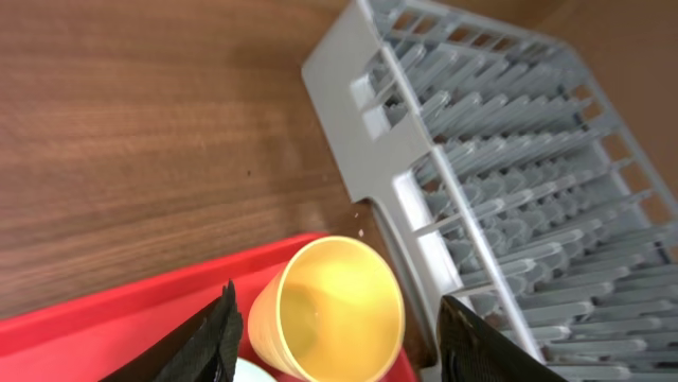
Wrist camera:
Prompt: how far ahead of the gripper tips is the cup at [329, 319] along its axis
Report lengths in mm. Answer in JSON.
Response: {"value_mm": 98}

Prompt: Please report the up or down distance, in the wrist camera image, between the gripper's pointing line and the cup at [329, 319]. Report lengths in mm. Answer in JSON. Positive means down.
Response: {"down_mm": 106}

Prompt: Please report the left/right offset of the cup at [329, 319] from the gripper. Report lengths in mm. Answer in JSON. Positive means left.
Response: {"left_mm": 6}

